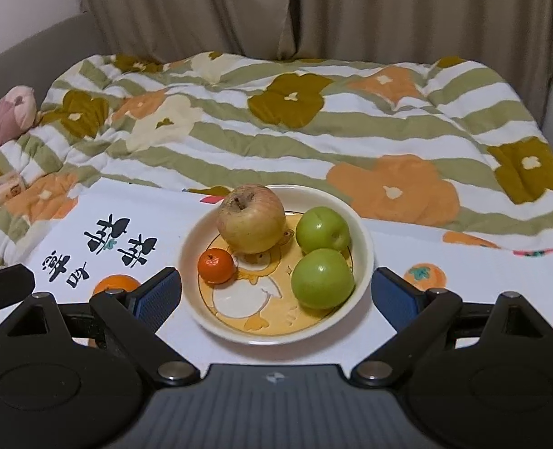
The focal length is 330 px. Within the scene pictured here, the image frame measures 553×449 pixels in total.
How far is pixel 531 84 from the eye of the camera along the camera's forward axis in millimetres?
963

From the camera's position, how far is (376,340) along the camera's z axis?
0.29 m

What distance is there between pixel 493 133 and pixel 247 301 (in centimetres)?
82.4

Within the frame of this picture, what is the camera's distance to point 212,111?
0.98 meters

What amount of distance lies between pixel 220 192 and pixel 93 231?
365 mm

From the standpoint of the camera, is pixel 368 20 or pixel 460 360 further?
pixel 368 20

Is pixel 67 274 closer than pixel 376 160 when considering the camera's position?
Yes

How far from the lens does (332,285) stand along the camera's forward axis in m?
0.28

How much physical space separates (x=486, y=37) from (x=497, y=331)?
4.496 ft

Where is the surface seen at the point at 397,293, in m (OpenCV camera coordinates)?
(0.042, 0.025, 0.112)

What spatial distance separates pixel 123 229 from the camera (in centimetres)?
43.3

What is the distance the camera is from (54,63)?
1174 mm

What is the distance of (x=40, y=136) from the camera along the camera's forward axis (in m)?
0.94

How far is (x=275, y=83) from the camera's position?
1039 mm

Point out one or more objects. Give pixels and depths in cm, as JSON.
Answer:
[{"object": "striped floral quilt", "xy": [314, 118], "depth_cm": 86.2}, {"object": "plate", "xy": [364, 231], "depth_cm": 33.8}, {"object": "large reddish-yellow apple", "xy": [251, 218], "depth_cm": 32.9}, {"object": "small tangerine", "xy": [215, 266], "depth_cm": 33.3}]

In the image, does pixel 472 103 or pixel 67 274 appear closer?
pixel 67 274

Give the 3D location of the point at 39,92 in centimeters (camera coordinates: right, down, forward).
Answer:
(-103.2, -54.5, 112.0)

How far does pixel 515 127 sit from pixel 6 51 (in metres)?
1.87
